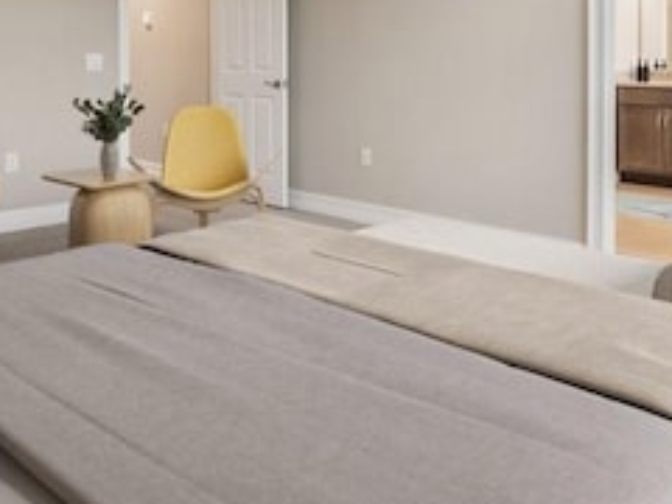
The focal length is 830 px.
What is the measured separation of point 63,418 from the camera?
4.06 feet

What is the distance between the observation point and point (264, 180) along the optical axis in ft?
20.3

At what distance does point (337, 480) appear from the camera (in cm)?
106

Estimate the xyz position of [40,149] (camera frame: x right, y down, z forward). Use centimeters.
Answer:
(-194, -69, 543)

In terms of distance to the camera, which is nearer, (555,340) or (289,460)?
(289,460)

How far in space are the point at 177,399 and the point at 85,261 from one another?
3.02 ft

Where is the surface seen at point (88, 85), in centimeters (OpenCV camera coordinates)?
(-169, -115, 558)

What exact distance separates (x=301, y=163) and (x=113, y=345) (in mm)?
4599

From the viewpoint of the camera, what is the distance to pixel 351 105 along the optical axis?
5612 millimetres

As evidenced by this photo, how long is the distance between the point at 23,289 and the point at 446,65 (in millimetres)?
3635

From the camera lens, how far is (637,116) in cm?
717

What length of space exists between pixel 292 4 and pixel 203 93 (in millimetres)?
1625

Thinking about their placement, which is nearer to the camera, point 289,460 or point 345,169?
point 289,460

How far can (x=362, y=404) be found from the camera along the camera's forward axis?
1.27 meters

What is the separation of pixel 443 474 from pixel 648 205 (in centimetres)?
578

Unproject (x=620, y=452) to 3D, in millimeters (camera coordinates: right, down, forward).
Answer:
(377, 260, 1127)

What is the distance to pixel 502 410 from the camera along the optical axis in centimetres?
125

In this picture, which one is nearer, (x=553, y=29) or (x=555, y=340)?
(x=555, y=340)

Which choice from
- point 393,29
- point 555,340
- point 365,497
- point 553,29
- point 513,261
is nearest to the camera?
point 365,497

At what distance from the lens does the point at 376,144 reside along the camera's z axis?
5491mm

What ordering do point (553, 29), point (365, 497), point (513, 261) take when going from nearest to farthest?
point (365, 497) < point (513, 261) < point (553, 29)

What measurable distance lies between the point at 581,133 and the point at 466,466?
3.63m

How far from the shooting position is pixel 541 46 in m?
4.50
